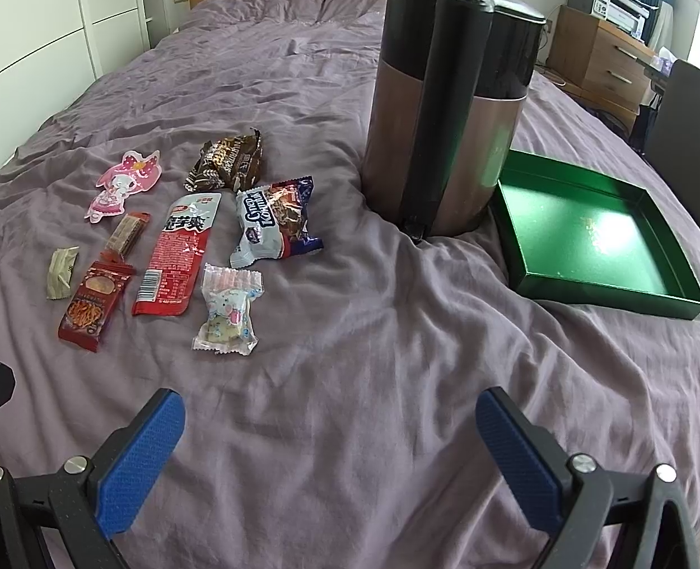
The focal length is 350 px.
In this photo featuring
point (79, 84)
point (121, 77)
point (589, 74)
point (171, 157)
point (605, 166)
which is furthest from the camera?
point (589, 74)

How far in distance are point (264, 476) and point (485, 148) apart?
0.960 feet

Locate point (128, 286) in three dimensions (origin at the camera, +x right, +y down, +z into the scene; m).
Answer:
(-0.200, 0.001, 0.267)

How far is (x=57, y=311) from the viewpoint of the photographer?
0.802ft

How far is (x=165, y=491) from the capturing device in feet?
0.543

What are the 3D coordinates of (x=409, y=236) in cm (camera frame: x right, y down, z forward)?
(5.4, -4.4, 31.2)

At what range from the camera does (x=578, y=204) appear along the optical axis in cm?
37.9

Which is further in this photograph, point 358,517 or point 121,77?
point 121,77

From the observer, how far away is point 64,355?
0.713 ft

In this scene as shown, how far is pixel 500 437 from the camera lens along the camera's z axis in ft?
0.295

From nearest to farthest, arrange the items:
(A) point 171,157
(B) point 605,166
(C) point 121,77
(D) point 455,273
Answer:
(D) point 455,273 < (A) point 171,157 < (B) point 605,166 < (C) point 121,77

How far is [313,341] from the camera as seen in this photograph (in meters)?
0.235

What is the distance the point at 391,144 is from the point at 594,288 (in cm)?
22.8

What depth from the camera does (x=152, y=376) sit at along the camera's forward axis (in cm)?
21.3

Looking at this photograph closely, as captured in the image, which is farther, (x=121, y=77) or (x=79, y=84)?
(x=79, y=84)

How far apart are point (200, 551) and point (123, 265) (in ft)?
0.842

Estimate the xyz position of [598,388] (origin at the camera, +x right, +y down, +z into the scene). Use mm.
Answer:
(196, 79, 210)

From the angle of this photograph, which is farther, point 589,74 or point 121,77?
point 589,74

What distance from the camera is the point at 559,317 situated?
26.3 cm

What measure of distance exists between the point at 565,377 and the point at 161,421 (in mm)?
252

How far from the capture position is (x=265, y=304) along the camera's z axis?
0.856 ft

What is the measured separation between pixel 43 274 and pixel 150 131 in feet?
0.863

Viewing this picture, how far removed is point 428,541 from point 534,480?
151mm
